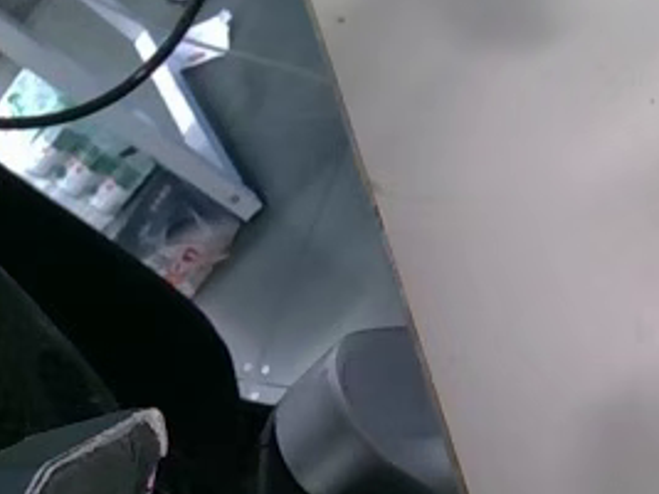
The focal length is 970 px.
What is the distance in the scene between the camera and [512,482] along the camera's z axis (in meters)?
0.195

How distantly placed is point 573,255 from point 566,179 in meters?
0.021

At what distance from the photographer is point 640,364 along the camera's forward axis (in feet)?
0.611

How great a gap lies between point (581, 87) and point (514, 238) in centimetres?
4.1

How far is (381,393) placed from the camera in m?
0.429

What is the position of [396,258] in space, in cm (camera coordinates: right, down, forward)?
(1.8, 0.3, 25.1)

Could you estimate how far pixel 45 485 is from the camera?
3.04 inches

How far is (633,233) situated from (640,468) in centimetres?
5.3

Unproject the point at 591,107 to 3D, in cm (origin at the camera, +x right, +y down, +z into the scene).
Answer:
(6.2, -3.3, 22.8)

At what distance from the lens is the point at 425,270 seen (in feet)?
0.792

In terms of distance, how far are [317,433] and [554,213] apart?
23.9 cm

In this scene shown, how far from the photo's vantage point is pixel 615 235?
206mm

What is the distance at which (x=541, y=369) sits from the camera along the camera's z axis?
0.666 ft

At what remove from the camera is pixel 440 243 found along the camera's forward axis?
0.795 ft

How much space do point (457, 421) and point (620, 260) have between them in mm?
50

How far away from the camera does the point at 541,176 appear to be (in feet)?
0.752

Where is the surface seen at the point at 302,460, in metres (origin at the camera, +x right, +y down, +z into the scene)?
(-0.012, 0.097, 0.436)

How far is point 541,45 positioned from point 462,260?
61mm
